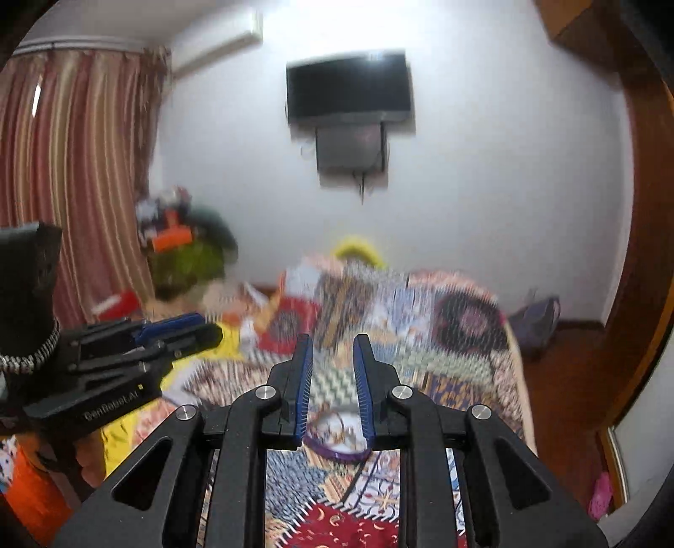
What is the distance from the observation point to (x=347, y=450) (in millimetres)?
305

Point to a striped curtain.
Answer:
(75, 168)

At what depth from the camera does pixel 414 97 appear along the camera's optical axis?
3.850 feet

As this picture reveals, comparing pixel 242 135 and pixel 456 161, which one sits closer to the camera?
pixel 456 161

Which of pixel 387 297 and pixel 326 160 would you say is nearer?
pixel 387 297

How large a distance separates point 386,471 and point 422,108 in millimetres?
1606

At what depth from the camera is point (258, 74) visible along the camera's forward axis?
135.4 centimetres

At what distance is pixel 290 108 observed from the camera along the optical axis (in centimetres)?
133.7

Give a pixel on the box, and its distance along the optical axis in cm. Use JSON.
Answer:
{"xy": [337, 453], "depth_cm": 29.3}

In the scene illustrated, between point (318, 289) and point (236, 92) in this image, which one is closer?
point (318, 289)

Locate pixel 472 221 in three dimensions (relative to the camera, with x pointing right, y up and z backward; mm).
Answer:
(856, 342, -1353)

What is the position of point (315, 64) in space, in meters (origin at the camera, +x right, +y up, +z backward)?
(-0.083, 1.298, -1.181)

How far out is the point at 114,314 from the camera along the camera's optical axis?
0.947 m

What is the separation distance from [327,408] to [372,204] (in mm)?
1340

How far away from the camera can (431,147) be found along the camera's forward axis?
4.163 ft

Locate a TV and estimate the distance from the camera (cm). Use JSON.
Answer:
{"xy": [349, 90], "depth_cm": 120.4}

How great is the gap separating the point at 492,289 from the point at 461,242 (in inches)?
15.65

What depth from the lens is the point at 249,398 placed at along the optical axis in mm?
74

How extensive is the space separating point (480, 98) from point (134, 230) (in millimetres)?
2503

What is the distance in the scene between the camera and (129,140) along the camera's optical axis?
55.51 inches
